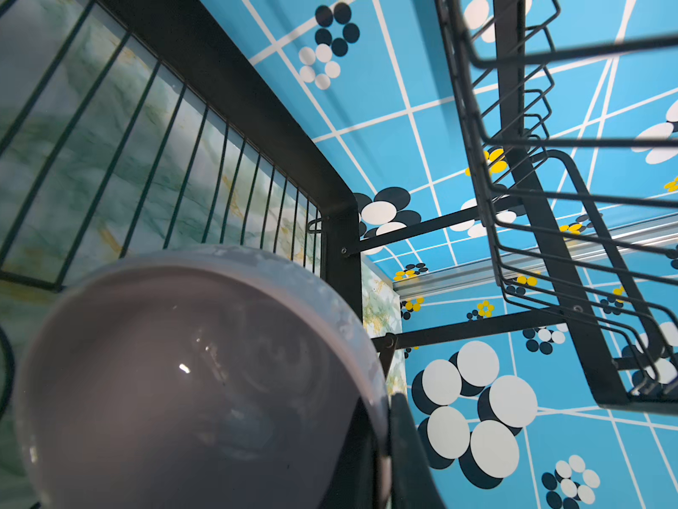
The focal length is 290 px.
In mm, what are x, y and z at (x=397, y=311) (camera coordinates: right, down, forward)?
(121, 107, 565)

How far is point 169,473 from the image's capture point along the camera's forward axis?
0.387ft

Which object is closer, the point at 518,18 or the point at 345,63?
the point at 518,18

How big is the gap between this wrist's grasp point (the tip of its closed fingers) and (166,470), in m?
0.084

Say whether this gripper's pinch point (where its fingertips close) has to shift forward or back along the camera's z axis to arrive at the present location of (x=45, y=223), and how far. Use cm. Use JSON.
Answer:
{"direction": "forward", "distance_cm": 5.9}

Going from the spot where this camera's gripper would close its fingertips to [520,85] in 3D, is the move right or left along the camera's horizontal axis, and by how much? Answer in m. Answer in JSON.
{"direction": "right", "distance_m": 0.126}

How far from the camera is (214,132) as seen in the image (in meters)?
0.257

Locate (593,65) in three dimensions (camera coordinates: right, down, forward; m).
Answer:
(0.248, -0.172, 0.248)

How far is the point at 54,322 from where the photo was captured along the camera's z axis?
3.58 inches

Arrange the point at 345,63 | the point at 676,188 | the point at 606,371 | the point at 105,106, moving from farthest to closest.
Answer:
the point at 676,188 > the point at 345,63 > the point at 105,106 > the point at 606,371

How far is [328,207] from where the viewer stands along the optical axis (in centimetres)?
33.6

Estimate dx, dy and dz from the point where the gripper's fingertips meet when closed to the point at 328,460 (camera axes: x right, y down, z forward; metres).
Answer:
(-0.015, 0.025, 0.017)

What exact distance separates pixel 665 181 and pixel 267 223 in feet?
1.818

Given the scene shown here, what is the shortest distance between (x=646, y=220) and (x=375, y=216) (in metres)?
0.462

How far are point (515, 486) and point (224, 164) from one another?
572 mm

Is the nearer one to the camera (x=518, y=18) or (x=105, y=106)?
(x=518, y=18)

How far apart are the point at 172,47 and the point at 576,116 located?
0.392 meters

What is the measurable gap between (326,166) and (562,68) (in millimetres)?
247

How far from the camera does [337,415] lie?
0.114m

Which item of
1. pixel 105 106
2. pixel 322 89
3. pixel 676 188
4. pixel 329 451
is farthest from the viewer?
pixel 676 188

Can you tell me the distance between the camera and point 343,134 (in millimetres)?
326

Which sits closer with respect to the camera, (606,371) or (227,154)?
(606,371)

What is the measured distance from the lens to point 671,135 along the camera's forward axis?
30.4cm

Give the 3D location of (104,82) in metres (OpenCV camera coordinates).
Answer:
(-0.143, -0.099, 0.191)

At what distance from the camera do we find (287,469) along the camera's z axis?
0.394ft

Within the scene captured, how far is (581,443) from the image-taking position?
1.284 ft

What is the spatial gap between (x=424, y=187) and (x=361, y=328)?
13.57 inches
